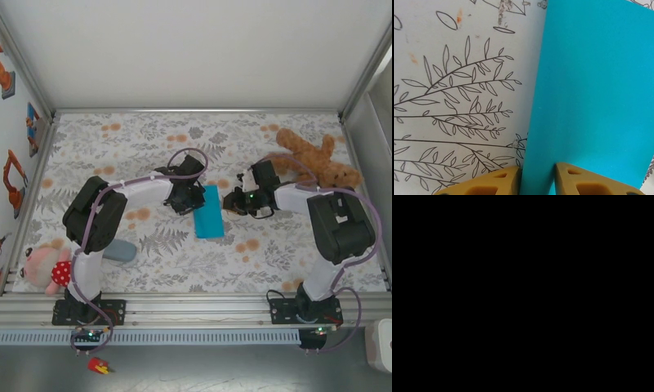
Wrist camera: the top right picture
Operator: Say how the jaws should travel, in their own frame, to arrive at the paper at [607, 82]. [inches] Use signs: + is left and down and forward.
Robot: (-1.3, -1.6, 0.7)
